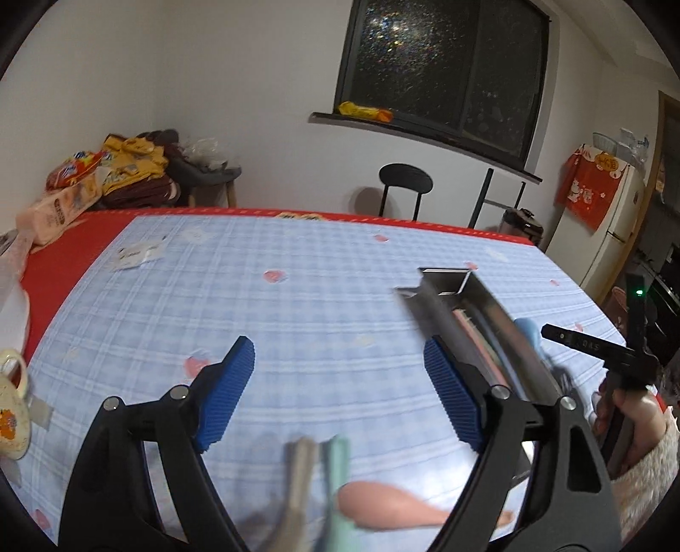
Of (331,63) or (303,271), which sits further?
(331,63)

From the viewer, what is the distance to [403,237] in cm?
49.8

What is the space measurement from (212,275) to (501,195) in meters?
1.707

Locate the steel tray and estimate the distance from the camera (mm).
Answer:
(480, 319), 318 mm

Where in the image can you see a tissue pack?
(55, 212)

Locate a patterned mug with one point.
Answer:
(13,408)

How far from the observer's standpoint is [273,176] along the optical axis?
1.138 metres

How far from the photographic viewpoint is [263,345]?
0.796 feet

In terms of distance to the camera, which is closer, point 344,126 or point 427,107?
point 344,126

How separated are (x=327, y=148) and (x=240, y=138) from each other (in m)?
0.401

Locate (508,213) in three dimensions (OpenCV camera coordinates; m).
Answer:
(0.960, -0.332, 1.240)

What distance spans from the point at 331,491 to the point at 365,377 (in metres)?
0.114

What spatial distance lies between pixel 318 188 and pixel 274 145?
11.73 inches

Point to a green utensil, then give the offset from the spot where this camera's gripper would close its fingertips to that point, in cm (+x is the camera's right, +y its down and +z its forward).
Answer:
[338, 467], offset (-0.1, 10.9, 2.3)

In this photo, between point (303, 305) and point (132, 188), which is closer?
point (303, 305)

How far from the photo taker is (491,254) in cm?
52.0

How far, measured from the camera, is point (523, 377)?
0.233 metres

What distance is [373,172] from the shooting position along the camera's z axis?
122.2 centimetres

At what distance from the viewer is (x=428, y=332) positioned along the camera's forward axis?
293 mm

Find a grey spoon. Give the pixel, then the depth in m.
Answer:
[298, 467], 0.143 m

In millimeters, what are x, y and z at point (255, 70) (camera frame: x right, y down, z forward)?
(-366, -872, 839)

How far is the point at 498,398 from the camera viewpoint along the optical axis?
0.064 m

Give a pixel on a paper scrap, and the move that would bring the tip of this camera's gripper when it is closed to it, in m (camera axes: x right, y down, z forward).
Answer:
(140,255), offset (-0.302, -0.060, 0.183)
